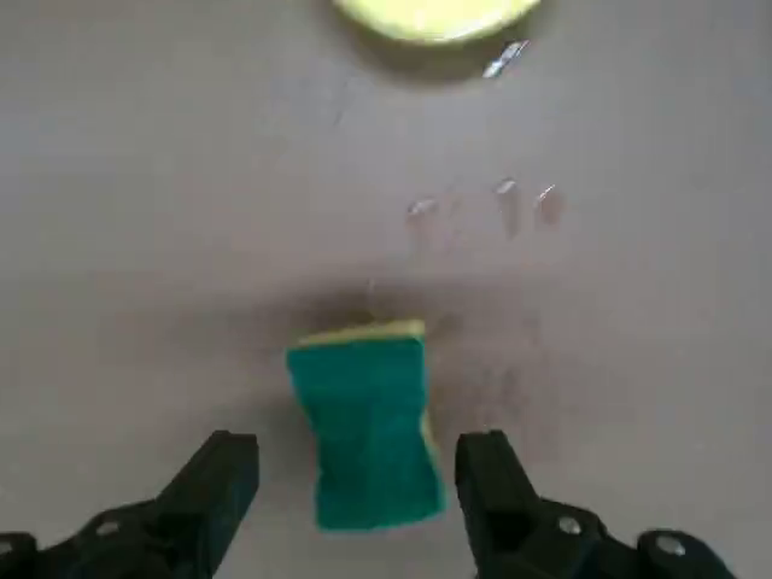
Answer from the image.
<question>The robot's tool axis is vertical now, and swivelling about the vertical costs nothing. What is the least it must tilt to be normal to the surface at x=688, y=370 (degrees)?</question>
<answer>0 deg.</answer>
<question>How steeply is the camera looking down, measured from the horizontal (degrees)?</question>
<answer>80 deg.</answer>
